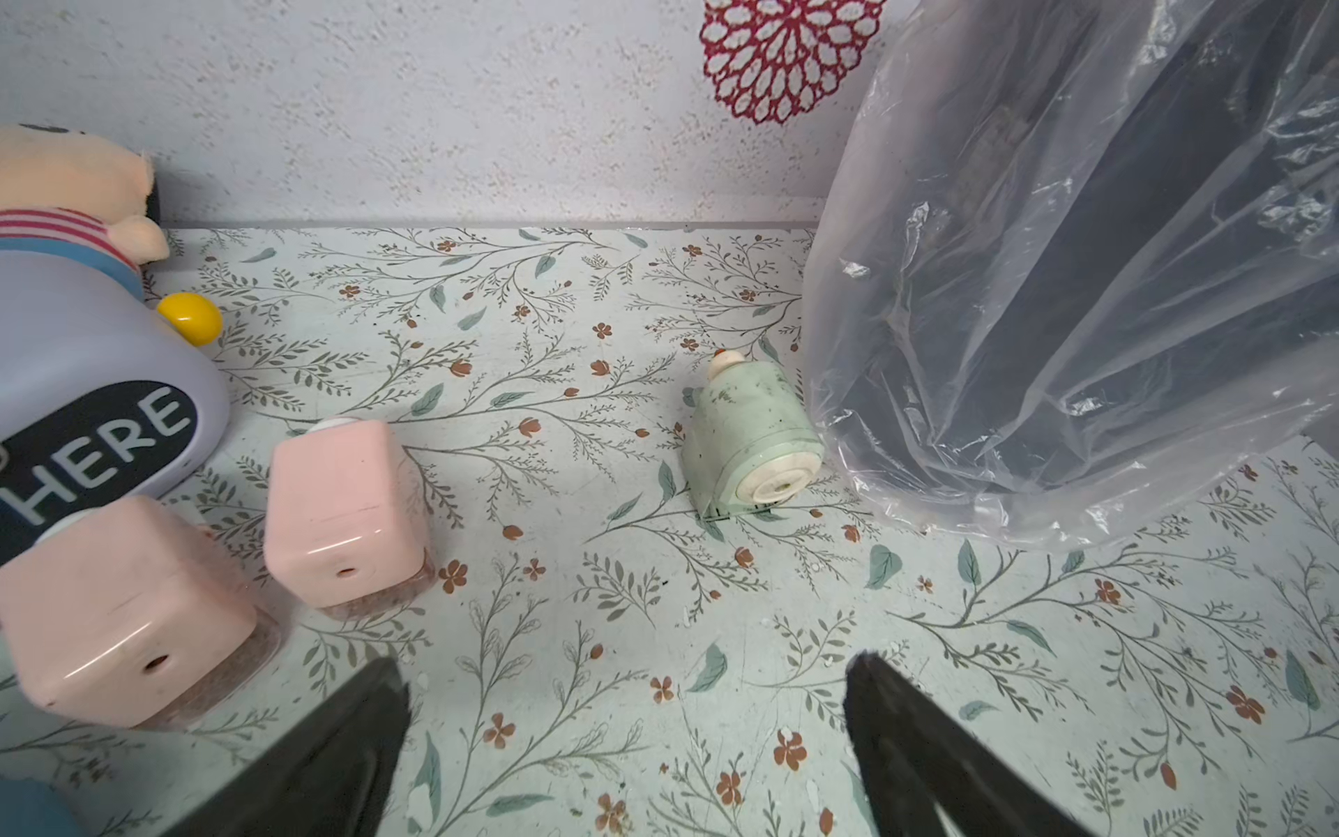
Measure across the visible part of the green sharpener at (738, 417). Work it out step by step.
True size ~ 8.8 cm
Opposite edges: (717, 354), (769, 506)
Size in the image = sqrt((769 - 717)**2 + (506 - 354)**2) = 161 px
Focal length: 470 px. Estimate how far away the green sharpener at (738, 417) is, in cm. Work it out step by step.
Distance from the camera = focal length * true size / size in the image = 470 * 8.8 / 161 = 25.7 cm
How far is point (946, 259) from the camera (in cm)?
21.3
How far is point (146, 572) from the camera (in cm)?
18.1
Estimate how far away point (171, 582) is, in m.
0.183
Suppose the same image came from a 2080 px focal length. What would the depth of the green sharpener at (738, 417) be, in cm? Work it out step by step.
Distance from the camera = focal length * true size / size in the image = 2080 * 8.8 / 161 = 113.7 cm
